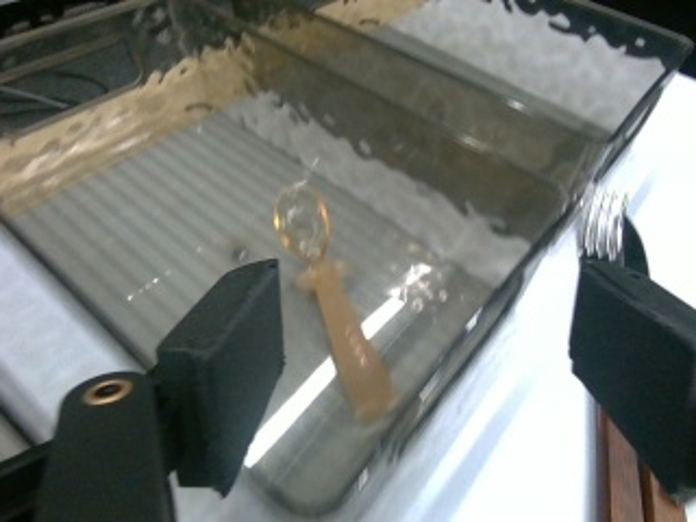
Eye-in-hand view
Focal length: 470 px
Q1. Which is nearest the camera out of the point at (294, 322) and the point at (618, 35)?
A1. the point at (294, 322)

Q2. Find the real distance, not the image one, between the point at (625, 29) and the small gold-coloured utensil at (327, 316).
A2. roughly 26.5cm

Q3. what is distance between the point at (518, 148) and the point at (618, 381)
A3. roughly 17.0cm

